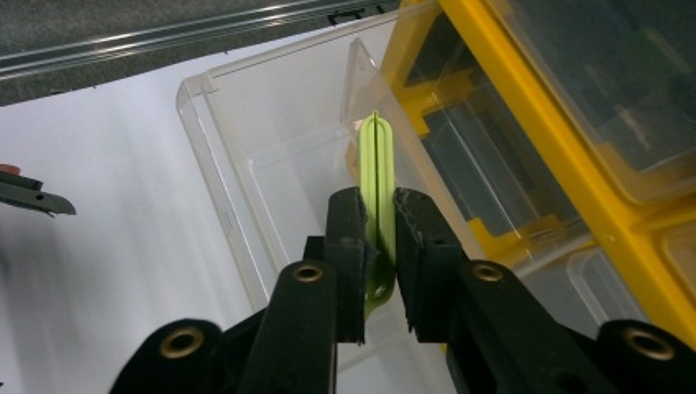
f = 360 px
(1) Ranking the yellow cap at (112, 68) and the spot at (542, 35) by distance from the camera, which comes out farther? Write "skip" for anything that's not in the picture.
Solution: skip
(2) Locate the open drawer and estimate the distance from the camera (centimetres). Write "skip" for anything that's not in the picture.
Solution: (271, 156), 21.8 cm
